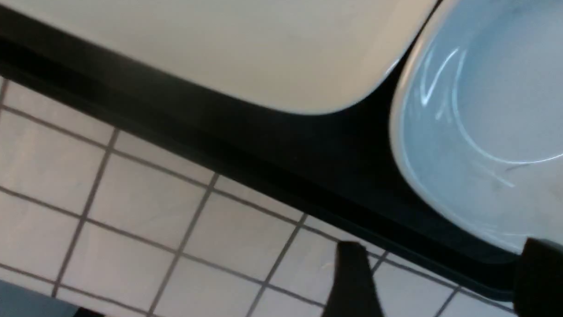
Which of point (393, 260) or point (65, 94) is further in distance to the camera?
point (393, 260)

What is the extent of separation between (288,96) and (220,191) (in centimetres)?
6.1

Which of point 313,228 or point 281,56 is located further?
point 313,228

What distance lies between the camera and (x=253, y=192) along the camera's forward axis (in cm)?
19.4

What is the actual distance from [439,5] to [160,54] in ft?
0.336

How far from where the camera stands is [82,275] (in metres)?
0.204

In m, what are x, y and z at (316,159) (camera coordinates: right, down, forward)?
(0.015, 0.001, 0.185)

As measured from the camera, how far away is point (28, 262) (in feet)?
0.658

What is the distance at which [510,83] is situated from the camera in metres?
0.176

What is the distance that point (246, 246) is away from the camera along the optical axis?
0.203 meters

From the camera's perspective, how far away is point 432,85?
164mm

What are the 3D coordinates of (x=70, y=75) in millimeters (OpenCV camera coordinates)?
(-84, -33, 170)

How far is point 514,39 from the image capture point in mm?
171

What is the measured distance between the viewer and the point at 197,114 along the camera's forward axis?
17.8cm

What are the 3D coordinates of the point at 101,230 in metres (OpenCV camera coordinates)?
(-0.083, 0.034, 0.197)

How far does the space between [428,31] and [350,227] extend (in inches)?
3.62

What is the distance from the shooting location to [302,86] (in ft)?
0.514

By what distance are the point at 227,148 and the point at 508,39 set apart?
0.125 m

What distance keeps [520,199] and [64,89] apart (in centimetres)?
19.7

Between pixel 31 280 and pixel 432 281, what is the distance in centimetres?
19.7

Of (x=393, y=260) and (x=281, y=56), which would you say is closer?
(x=281, y=56)
